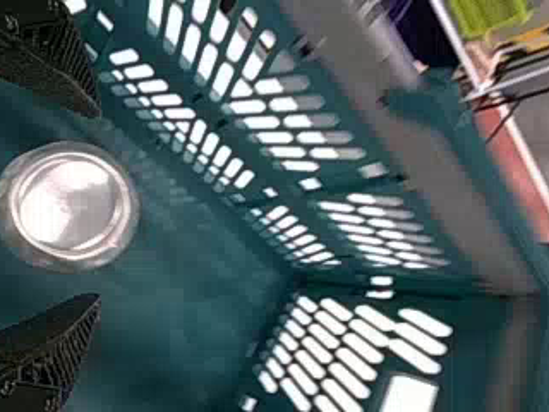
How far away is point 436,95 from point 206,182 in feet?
0.765

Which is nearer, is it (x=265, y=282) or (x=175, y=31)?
(x=175, y=31)

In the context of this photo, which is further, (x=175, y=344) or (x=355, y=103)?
(x=175, y=344)

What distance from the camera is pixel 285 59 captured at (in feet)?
0.617

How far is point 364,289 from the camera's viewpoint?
346 millimetres

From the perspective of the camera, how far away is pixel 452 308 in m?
0.277

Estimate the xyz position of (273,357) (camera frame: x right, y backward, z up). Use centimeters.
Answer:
(-0.2, -35.8, -14.6)

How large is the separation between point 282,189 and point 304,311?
0.144 m

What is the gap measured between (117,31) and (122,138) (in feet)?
0.326

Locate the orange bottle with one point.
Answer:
(66, 206)

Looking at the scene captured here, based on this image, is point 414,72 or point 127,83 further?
point 127,83

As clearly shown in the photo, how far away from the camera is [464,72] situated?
161.3 centimetres

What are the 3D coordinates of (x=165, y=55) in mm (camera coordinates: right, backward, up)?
(-70, -231, 96)

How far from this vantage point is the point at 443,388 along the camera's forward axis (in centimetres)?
24.1

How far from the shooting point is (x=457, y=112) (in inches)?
6.90

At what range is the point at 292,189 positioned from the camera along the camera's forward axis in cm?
28.7

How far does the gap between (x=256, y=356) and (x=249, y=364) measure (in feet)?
0.036

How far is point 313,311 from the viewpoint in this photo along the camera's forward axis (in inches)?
14.44
